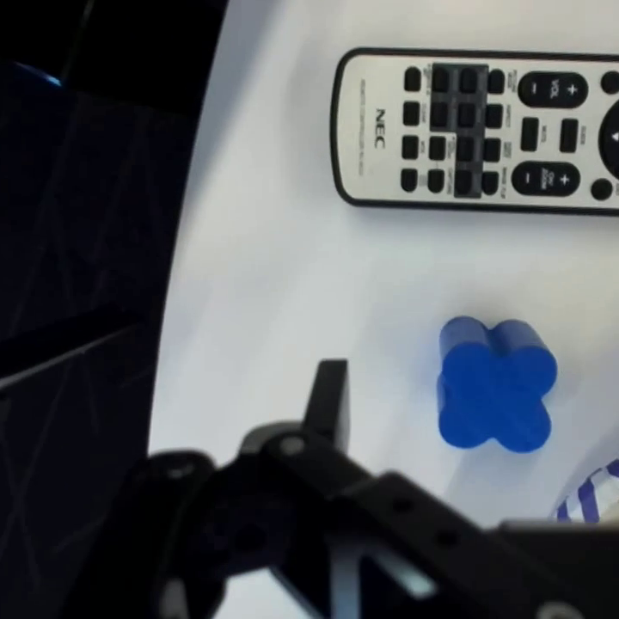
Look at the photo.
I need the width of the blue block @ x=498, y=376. about 3.5 centimeters
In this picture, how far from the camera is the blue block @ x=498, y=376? about 19.8 centimeters
